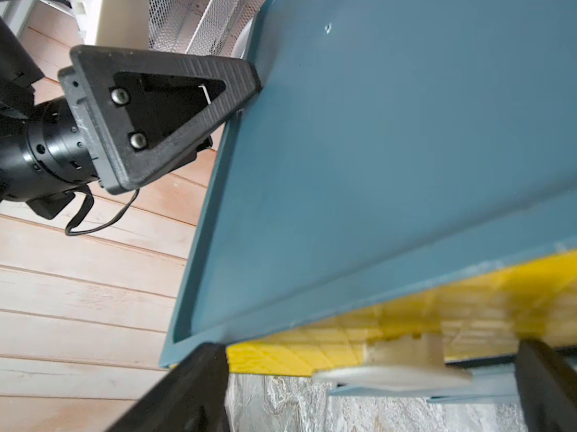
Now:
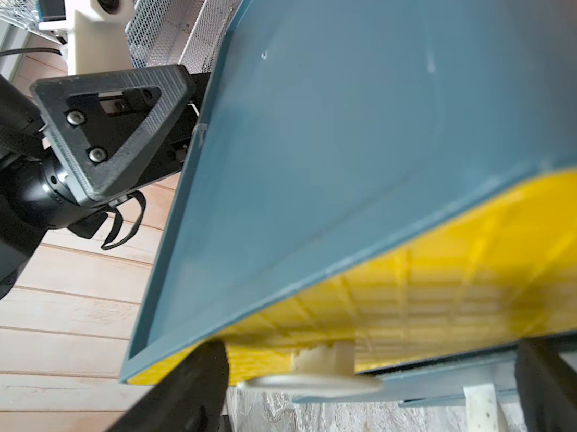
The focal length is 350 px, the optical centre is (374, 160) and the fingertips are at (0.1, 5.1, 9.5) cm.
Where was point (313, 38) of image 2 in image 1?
[406, 1]
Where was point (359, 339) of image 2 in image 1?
[452, 330]
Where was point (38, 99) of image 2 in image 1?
[78, 66]
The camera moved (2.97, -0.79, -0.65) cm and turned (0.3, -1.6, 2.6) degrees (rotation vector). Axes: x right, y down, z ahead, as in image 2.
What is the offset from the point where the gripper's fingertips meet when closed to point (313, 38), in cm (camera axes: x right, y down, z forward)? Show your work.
Match in image 1: (406, 1)
Lens distortion: small
With the camera's turn undone = (406, 1) rotated by (-0.3, 1.6, -2.6) degrees = (409, 1)
Parallax in x = 409 − 313 = 96 px
Pixels from centre = 409 − 374 = 35 px
Depth = (focal length × move right − pixels from centre × move ahead) / parallax = (350 × 2.97 − 35 × (-0.65)) / 96 = (1039.5 − (-22.75)) / 96 = 1062.25 / 96 = 11.1 cm
Right of the camera ≈ -1.9 cm
Down from the camera ≈ -3.6 cm
From the fingertips = (right, down, depth) − fingertips = (-1.9, -3.6, 11.1) − (0.1, 5.1, 9.5) = (-2.0, -8.7, 1.6) cm
If I closed now, would that point be between the fingertips? no
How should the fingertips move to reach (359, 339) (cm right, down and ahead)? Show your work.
Match in image 1: (452, 330)
Lens distortion: small
With the camera's turn undone = (452, 330) rotated by (-0.3, 1.6, -2.6) degrees = (470, 329)
Parallax in x = 470 − 359 = 111 px
Pixels from centre = 470 − 374 = 96 px
Depth = (focal length × move right − pixels from centre × move ahead) / parallax = (350 × 2.97 − 96 × (-0.65)) / 111 = (1039.5 − (-62.4)) / 111 = 1101.9 / 111 = 9.9 cm
Right of the camera ≈ -0.4 cm
Down from the camera ≈ 4.7 cm
From the fingertips = (right, down, depth) − fingertips = (-0.4, 4.7, 9.9) − (0.1, 5.1, 9.5) = (-0.5, -0.4, 0.4) cm
If I closed now, would that point be between the fingertips? yes
